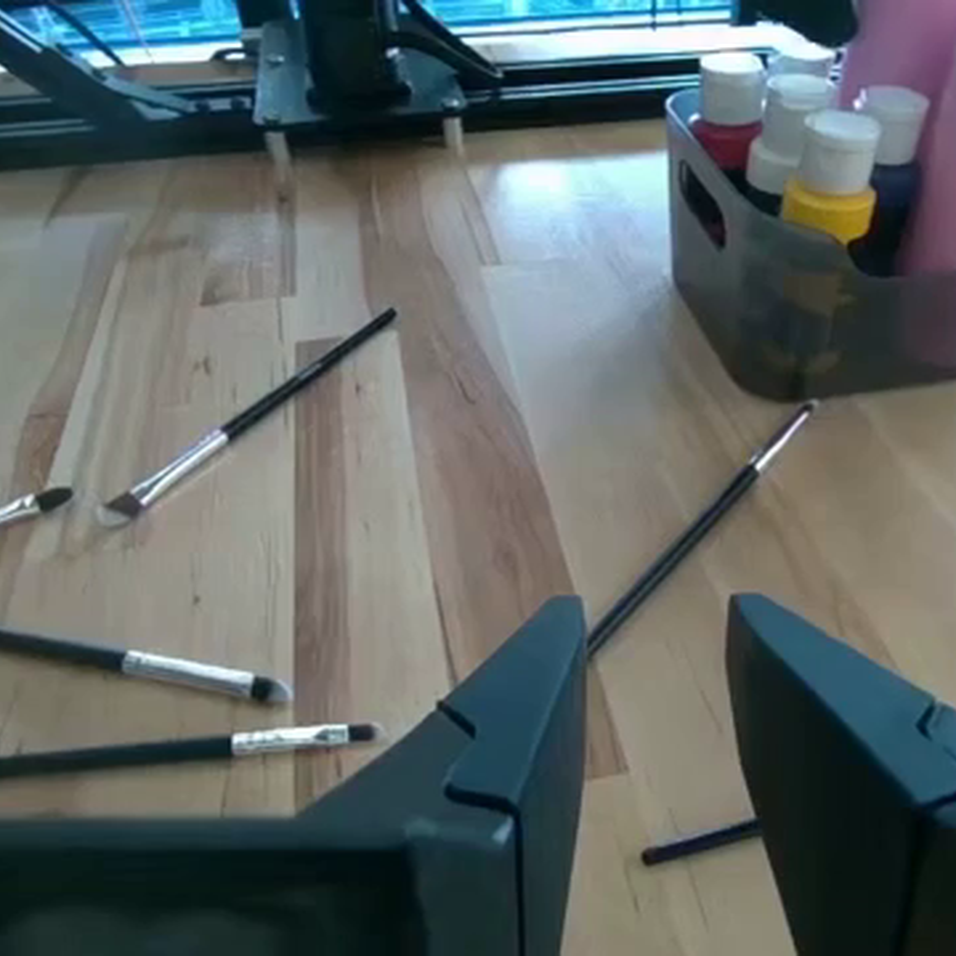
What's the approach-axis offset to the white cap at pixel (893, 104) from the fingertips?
25.1 cm

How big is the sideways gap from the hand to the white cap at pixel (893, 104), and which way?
10.2 cm to the right

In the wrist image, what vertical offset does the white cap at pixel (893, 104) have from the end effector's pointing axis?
7.4 cm up

